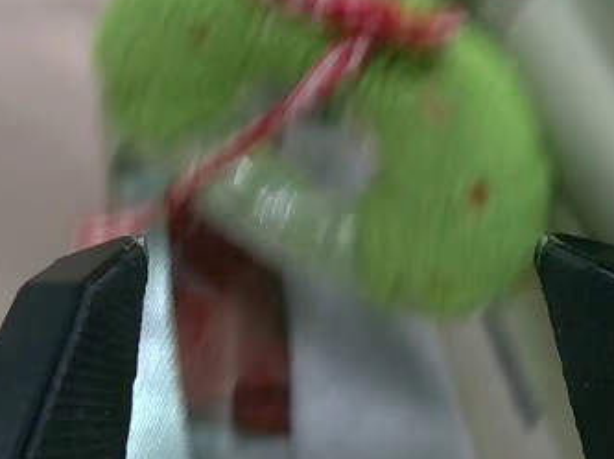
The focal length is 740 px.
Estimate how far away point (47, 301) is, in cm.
7.7
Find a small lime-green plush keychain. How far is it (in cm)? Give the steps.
Pixel: (231, 19)
Endpoints: (109, 9), (547, 209)
Apparent size = sqrt((547 - 109)^2 + (209 - 9)^2) = 482 px
Physical size ≈ 7.3 cm
Distance = focal length * physical size / apparent size = 740 * 7.3 / 482 = 11.2 cm
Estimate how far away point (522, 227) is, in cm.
10.1
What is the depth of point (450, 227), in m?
0.10
